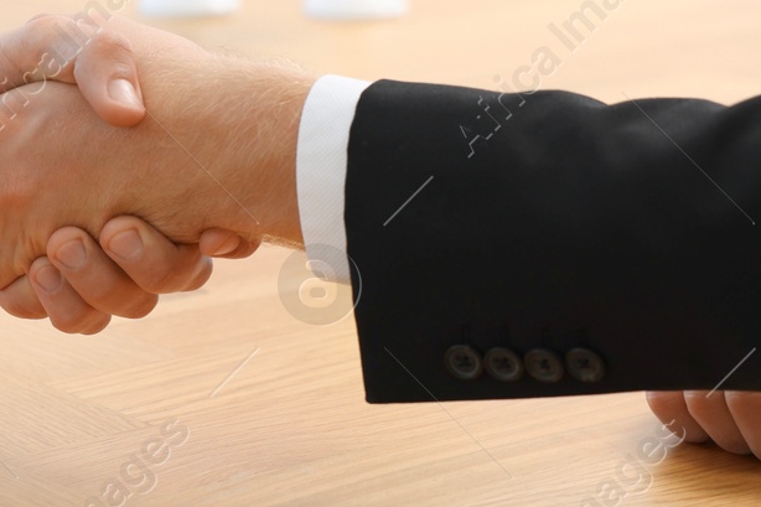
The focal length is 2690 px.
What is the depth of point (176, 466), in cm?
91.3
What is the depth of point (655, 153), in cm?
89.1
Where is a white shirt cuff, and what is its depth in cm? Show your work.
Pixel: (326, 172)
Edge pixels: (322, 275), (330, 74)
Apparent size = √((330 − 322)² + (275 − 74)²) = 201 px
Actual size ≈ 7.2 cm
Depth = focal length × actual size ÷ apparent size = 2690 × 7.2 ÷ 201 = 96.4 cm
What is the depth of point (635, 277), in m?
0.88
